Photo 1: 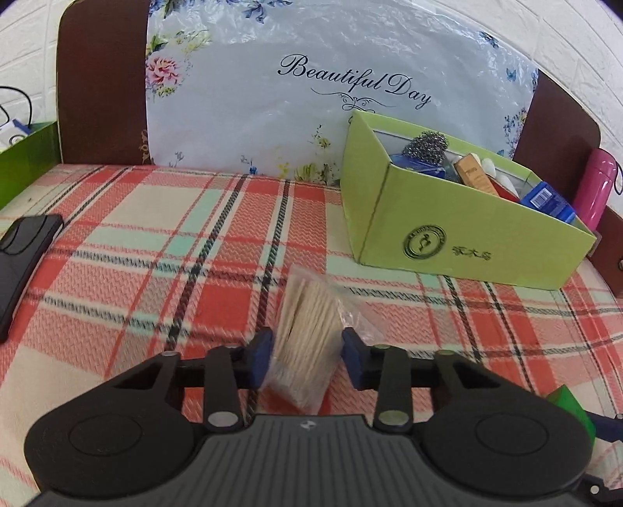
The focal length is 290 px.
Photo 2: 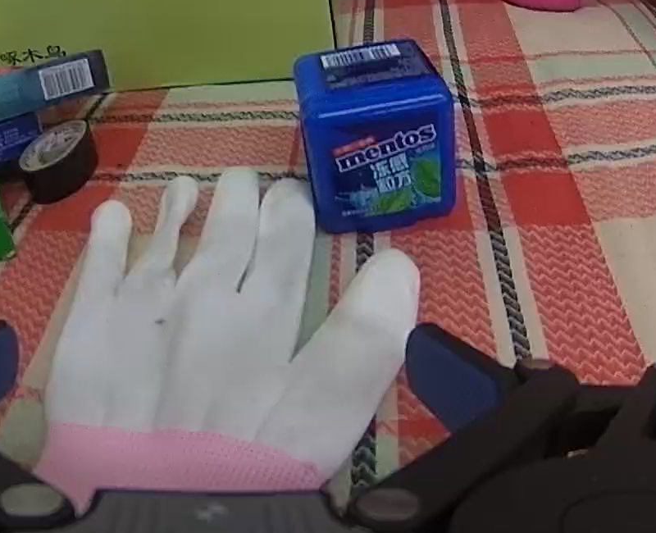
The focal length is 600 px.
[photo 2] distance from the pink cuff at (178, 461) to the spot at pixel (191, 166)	16 centimetres
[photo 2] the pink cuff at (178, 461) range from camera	16 centimetres
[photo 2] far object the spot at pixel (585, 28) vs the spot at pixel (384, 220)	the spot at pixel (585, 28)
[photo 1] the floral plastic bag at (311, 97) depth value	28 centimetres
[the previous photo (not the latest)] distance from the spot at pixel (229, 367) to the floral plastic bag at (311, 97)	29 centimetres
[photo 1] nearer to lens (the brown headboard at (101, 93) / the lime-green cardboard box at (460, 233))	the lime-green cardboard box
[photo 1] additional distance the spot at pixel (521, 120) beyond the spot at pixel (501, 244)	7 centimetres
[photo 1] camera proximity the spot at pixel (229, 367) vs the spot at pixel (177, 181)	the spot at pixel (229, 367)
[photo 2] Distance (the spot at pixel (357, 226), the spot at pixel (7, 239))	14 centimetres
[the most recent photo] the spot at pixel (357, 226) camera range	24 centimetres
